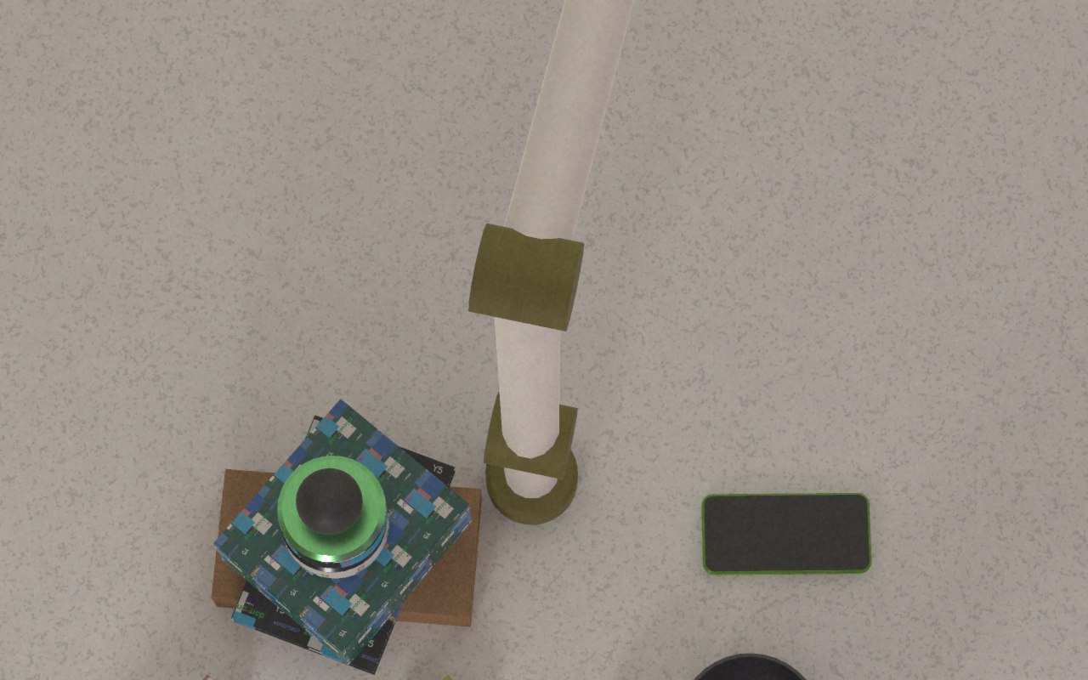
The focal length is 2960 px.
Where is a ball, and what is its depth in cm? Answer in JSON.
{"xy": [329, 501], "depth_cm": 226.4}
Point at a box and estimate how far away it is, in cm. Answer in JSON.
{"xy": [390, 576], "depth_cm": 237.2}
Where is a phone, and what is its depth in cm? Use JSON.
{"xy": [785, 534], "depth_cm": 251.1}
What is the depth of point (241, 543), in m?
2.38
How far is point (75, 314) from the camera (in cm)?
257.1
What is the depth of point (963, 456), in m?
2.54
